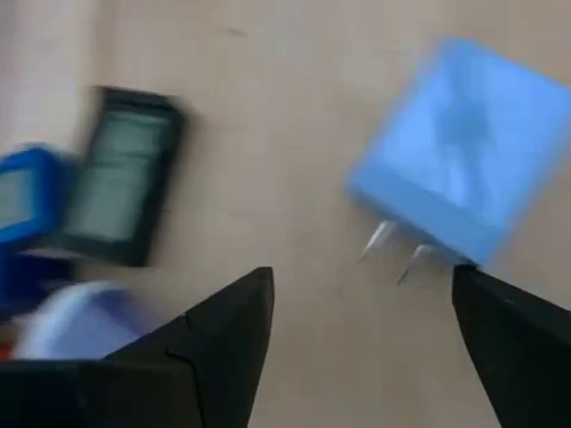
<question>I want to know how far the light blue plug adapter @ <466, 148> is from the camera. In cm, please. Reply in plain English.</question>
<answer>The light blue plug adapter @ <466, 148> appears at a camera distance of 10.3 centimetres.</answer>
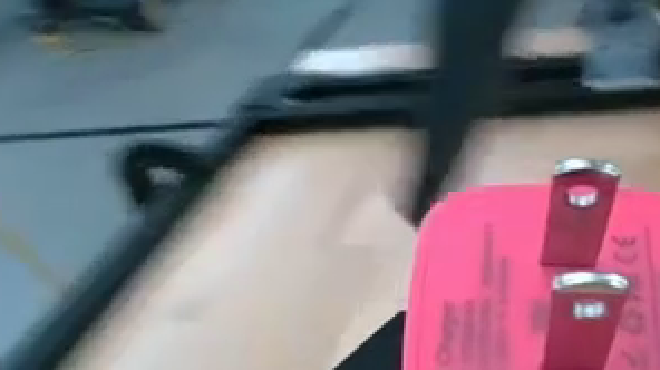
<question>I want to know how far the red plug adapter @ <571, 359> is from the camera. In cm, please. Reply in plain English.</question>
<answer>The red plug adapter @ <571, 359> appears at a camera distance of 6.7 centimetres.</answer>
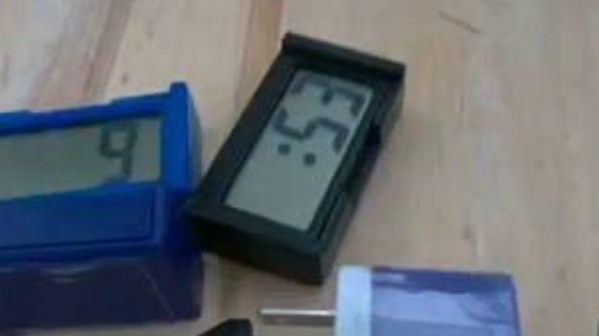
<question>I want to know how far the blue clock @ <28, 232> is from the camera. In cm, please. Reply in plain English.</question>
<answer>The blue clock @ <28, 232> appears at a camera distance of 12.6 centimetres.</answer>
